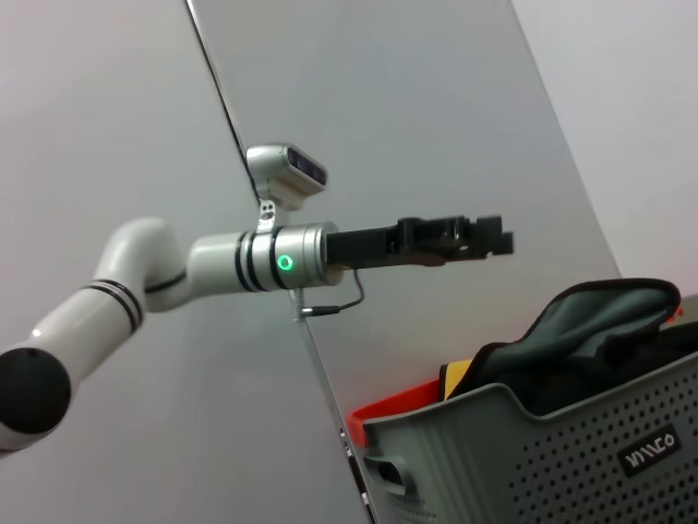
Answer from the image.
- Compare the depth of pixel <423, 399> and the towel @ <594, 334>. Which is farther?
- pixel <423, 399>
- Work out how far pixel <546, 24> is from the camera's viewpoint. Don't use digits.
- seventy-nine centimetres
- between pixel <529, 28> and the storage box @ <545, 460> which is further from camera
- pixel <529, 28>
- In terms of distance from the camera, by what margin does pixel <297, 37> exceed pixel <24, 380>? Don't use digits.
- thirty-nine centimetres
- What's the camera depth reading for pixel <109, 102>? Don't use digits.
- seventy-four centimetres
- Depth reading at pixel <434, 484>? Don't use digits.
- fifty-one centimetres
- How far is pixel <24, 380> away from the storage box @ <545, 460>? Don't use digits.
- thirty-six centimetres
